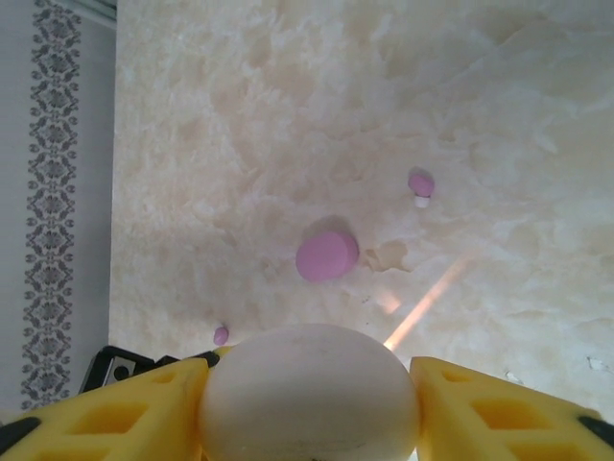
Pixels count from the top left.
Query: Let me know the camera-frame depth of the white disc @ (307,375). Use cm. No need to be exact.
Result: about 8cm
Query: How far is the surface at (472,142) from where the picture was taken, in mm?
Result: about 288mm
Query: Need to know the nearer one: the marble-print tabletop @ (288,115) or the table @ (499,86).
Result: the table
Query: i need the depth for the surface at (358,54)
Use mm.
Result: about 351mm
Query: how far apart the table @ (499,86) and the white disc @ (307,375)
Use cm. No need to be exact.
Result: about 28cm
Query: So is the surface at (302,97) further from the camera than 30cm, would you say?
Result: yes
